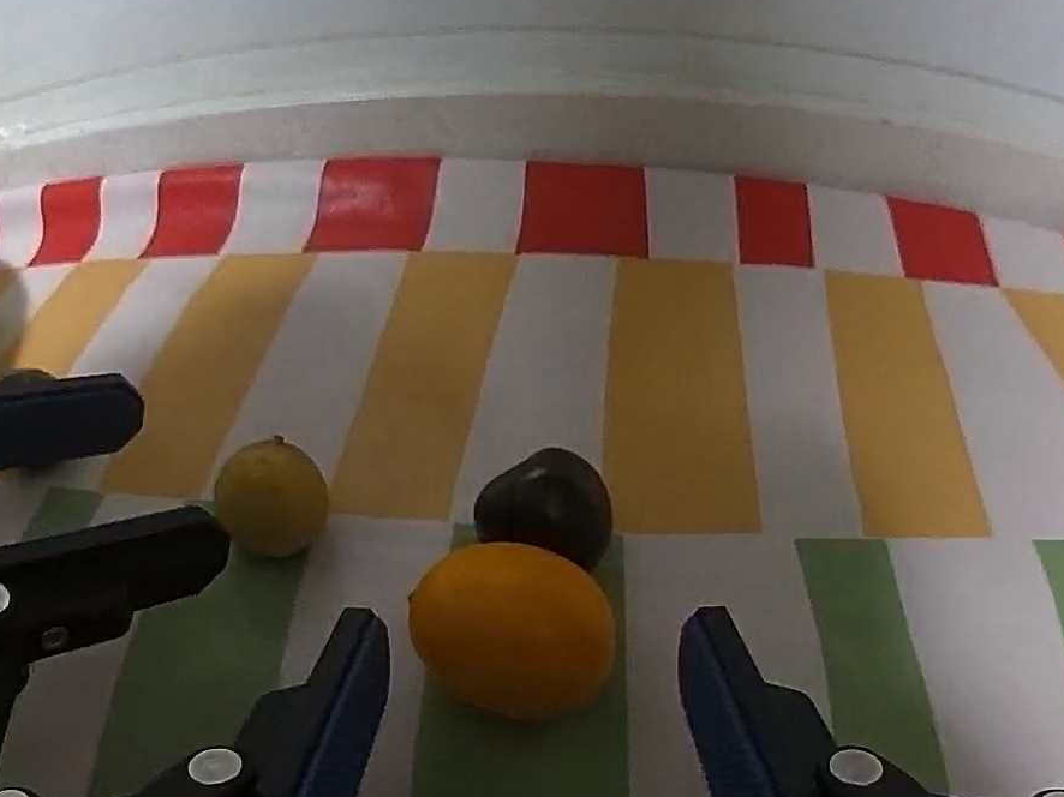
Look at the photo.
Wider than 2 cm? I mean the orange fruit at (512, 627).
yes
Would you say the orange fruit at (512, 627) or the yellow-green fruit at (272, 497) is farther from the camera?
yellow-green fruit
